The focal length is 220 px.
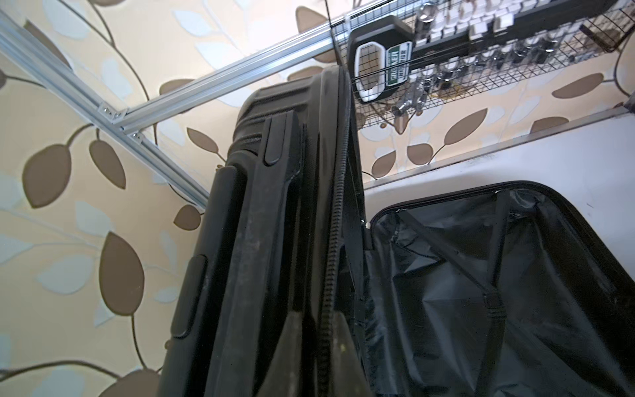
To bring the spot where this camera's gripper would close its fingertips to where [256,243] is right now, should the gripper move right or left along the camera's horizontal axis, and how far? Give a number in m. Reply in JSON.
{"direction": "left", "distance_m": 0.027}

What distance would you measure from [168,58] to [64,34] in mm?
151

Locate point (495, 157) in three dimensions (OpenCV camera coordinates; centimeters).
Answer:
(48.6, -9.9, 59.8)

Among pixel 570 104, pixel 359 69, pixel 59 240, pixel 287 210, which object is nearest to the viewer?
pixel 287 210

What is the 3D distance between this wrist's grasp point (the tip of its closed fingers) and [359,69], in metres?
0.301

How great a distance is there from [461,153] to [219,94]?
2.136 ft

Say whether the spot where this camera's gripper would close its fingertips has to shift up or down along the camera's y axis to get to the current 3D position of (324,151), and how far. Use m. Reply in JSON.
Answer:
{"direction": "up", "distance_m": 0.073}

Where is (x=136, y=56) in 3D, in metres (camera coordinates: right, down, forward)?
(-0.320, -0.235, 0.393)

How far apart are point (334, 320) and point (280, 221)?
0.044 meters

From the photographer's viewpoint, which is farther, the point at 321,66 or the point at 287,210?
the point at 321,66

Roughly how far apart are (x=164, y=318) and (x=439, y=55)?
0.670 meters

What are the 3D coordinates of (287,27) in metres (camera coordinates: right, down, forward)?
(-0.049, -0.271, 0.377)

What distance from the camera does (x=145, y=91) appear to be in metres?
0.437

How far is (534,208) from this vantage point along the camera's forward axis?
1.080 feet

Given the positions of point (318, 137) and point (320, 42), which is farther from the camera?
point (320, 42)

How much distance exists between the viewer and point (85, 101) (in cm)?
41.5

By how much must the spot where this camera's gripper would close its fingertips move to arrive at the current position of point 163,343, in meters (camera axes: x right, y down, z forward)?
(-0.319, 0.236, 0.367)

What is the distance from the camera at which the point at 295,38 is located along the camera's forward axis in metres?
0.384

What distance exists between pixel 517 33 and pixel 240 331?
1.310ft

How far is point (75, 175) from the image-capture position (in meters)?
0.390

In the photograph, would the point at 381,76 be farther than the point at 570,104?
No

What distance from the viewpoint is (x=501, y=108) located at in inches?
21.60

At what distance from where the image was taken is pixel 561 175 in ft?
1.718

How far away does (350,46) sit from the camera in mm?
266

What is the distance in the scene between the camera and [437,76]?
0.323 m

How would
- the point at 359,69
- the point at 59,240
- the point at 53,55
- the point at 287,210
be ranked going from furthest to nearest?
the point at 53,55
the point at 59,240
the point at 359,69
the point at 287,210

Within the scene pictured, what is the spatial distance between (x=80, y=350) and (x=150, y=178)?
322mm
